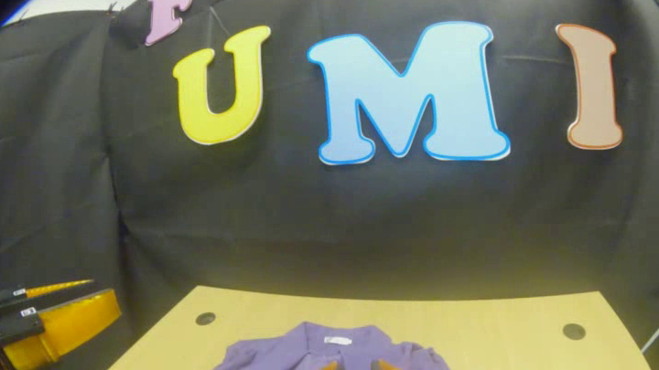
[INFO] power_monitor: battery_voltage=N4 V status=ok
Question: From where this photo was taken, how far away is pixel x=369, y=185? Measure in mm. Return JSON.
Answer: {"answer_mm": 589}

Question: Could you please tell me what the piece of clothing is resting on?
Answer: The clothing is on the table.

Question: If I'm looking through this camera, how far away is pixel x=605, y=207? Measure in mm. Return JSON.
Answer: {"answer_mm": 429}

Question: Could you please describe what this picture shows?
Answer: A purple garment lies on a pale wooden table in front of a black cloth backdrop with large colourful letters, and orange and black gripper-like parts are visible at the left edge.

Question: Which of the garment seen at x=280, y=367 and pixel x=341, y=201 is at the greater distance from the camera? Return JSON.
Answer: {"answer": "pixel x=341, y=201"}

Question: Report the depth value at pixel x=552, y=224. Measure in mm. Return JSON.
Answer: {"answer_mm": 484}

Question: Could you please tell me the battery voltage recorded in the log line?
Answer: N4 V

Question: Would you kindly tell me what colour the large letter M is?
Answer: The letter M is blue.

